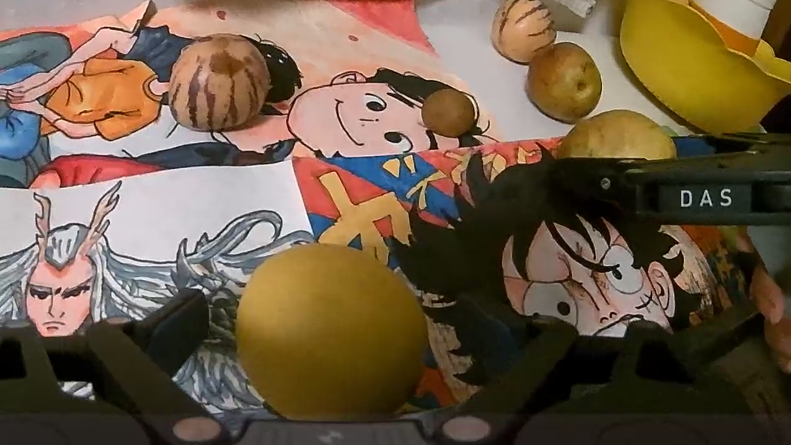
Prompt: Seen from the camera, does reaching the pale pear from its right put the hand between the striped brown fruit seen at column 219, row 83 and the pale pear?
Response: No.

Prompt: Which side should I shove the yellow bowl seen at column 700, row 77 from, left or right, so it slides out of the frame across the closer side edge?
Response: Left.

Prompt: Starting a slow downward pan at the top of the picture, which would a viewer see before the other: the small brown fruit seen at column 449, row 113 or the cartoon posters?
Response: The small brown fruit.

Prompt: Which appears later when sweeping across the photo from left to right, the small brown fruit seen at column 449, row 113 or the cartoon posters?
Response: The small brown fruit.

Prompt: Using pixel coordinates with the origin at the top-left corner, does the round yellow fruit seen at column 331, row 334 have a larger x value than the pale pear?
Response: No.

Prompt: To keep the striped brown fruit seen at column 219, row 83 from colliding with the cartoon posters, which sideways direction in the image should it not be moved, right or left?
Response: Left.

